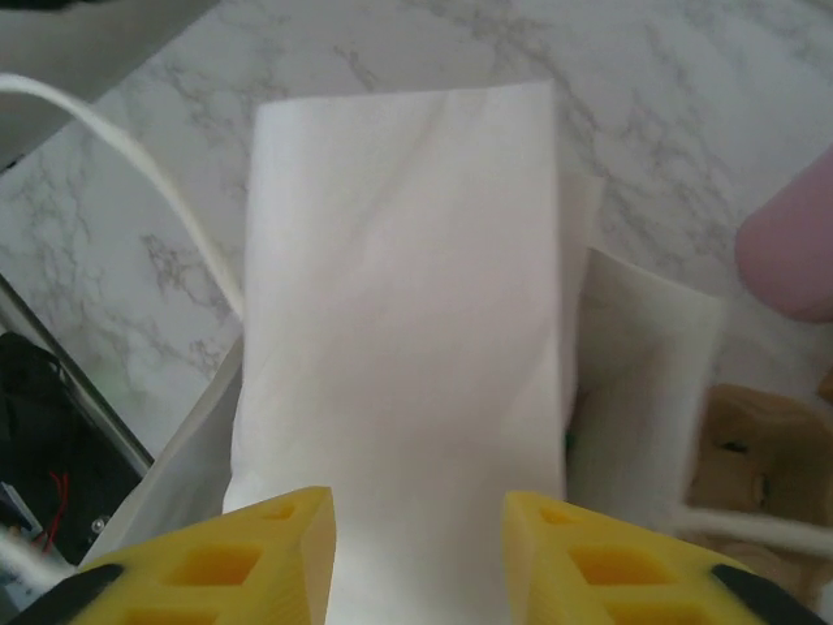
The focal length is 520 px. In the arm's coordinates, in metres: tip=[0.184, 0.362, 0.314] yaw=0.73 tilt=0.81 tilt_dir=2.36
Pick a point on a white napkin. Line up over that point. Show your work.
White napkin: at (404, 300)
Where the gripper would land: (427, 510)
Error right in the picture ≈ -0.004 m
Error up in the picture ≈ 0.045 m
Picture right, in the arm's axes = (cos(yaw), sin(yaw)) = (cos(0.73), sin(0.73)) = (0.745, 0.667)
Picture up, in the arm's axes = (-sin(yaw), cos(yaw)) = (-0.667, 0.745)
Move = error right × picture right + error up × picture up = -0.004 × (0.745, 0.667) + 0.045 × (-0.667, 0.745) = (-0.033, 0.031) m
Goal = tip + move = (0.184, 0.362) + (-0.033, 0.031) = (0.151, 0.393) m
Distance to move = √((-0.033)² + 0.031²) = 0.045 m
Lined up to begin with (within 0.02 m)? 0.045 ≥ 0.02, so no
